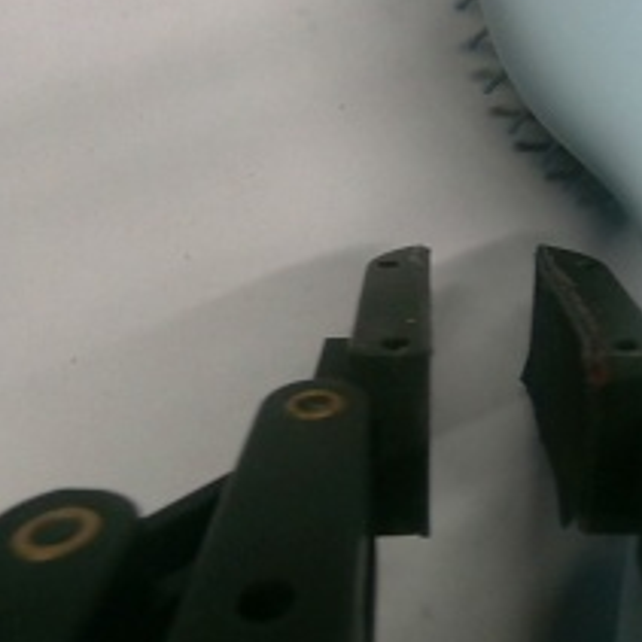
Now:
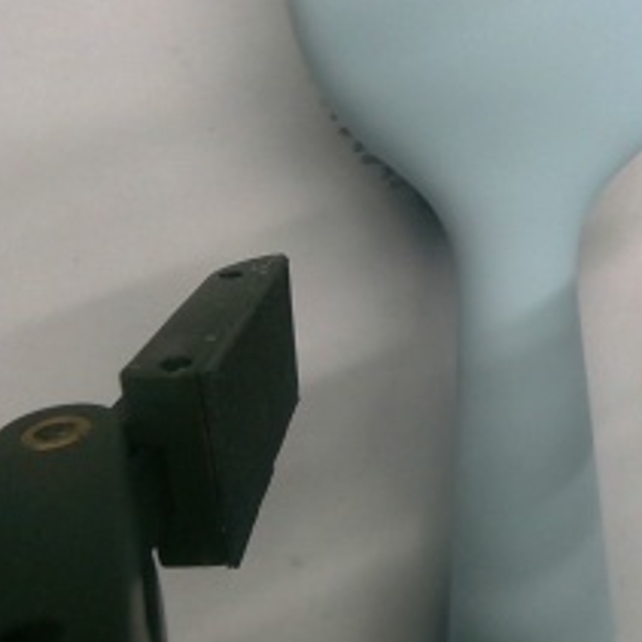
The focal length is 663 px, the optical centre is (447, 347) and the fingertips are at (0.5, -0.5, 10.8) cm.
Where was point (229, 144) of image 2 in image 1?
[364, 123]
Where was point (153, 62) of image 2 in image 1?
[278, 27]
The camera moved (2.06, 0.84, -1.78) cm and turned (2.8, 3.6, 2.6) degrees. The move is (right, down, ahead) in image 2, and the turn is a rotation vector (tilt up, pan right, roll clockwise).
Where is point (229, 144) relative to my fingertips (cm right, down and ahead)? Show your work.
Match in image 1: (364, 123)
Lens distortion: small
With the camera's turn undone = (364, 123) rotated by (-2.8, -3.6, -2.6) degrees = (314, 161)
Disparity in x = 314 - 229 = 85 px
Pixels from centre = 314 - 447 = -133 px
Depth = (focal length · move right - pixels from centre · move ahead) / disparity = (663 · 2.06 - (-133) · (-1.78)) / 85 = (1365.78 - 236.74) / 85 = 1129.04 / 85 = 13.3 cm
Right of the camera = (x - centre x) · depth / focal length = (229 - 447) · 13.3 / 663 = -4.4 cm
Down from the camera = (y - centre y) · depth / focal length = (144 - 347) · 13.3 / 663 = -4.1 cm
From the fingertips = (right, down, depth) - fingertips = (-4.4, -4.1, 13.3) - (0.5, -0.5, 10.8) = (-4.9, -3.6, 2.5) cm
Between the fingers? no
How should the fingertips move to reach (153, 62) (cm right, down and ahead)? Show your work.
Match in image 1: (278, 27)
Lens distortion: small
With the camera's turn undone = (278, 27) rotated by (-2.8, -3.6, -2.6) degrees = (223, 69)
Disparity in x = 223 - 153 = 70 px
Pixels from centre = 223 - 447 = -224 px
Depth = (focal length · move right - pixels from centre · move ahead) / disparity = (663 · 2.06 - (-224) · (-1.78)) / 70 = (1365.78 - 398.72) / 70 = 967.06 / 70 = 13.8 cm
Right of the camera = (x - centre x) · depth / focal length = (153 - 447) · 13.8 / 663 = -6.1 cm
Down from the camera = (y - centre y) · depth / focal length = (62 - 347) · 13.8 / 663 = -5.9 cm
From the fingertips = (right, down, depth) - fingertips = (-6.1, -5.9, 13.8) - (0.5, -0.5, 10.8) = (-6.6, -5.4, 3.0) cm
Between the fingers? no
